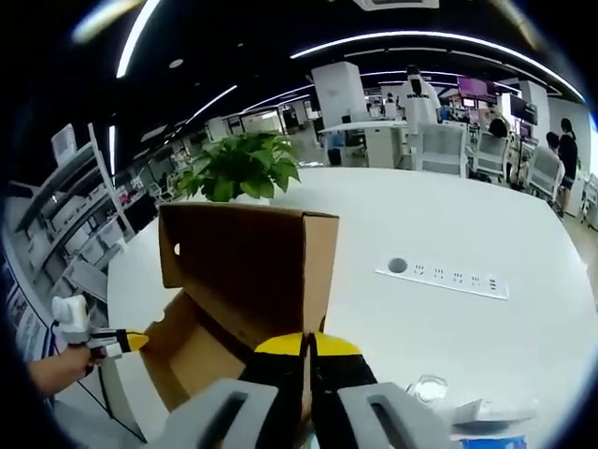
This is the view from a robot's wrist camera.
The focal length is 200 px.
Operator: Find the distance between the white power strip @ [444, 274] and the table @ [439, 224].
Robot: ~17.6 centimetres
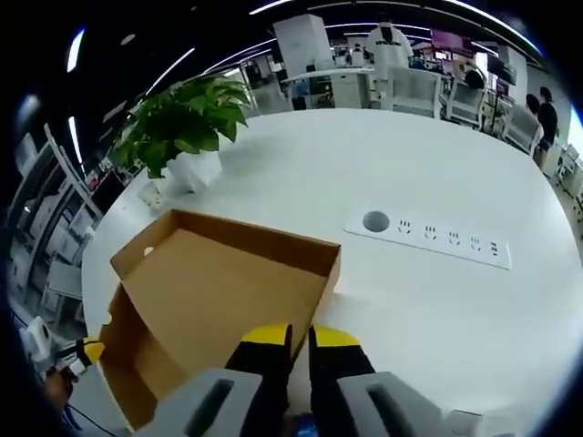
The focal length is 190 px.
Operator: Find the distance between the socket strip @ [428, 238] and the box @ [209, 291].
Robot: ~29.3 centimetres
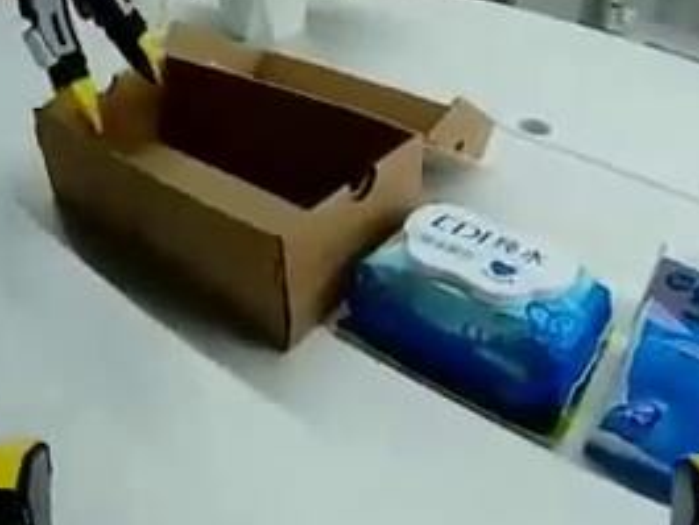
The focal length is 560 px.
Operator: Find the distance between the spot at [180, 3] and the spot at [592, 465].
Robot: ~108.6 centimetres
